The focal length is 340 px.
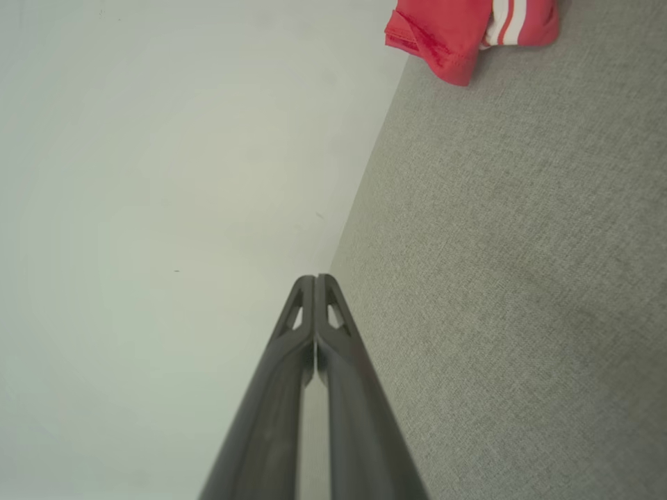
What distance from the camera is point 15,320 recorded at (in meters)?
0.58

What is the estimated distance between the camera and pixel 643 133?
0.14 m

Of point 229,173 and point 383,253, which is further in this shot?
point 229,173

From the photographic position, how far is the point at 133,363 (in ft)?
2.07

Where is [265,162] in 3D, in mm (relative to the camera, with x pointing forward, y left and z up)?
(610, 121, 154)

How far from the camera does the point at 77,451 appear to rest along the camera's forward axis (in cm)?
67.6

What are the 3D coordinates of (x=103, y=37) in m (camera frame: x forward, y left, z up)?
(0.482, 0.325, 0.302)

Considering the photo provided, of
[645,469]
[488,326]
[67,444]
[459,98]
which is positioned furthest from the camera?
[67,444]

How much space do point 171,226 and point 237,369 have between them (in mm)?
344

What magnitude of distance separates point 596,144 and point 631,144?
1.5 cm

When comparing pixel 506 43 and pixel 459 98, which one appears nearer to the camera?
pixel 506 43

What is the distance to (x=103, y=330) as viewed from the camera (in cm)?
60.3

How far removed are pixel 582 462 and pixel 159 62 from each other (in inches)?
25.61

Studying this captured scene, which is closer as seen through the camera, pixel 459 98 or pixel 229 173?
pixel 459 98

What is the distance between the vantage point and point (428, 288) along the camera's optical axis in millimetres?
245

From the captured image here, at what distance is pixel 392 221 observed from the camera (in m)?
0.34

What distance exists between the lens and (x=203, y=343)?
685 mm

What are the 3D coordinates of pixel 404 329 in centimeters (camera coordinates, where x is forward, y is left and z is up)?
(25.9, -5.4, -6.1)

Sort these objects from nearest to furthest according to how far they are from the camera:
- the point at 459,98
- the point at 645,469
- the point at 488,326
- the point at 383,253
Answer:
the point at 645,469 < the point at 488,326 < the point at 459,98 < the point at 383,253

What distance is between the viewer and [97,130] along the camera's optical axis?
1.692 ft

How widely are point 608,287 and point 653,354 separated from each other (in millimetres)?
29

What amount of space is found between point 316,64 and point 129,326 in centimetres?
56.7

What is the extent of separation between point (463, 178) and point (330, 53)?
426mm
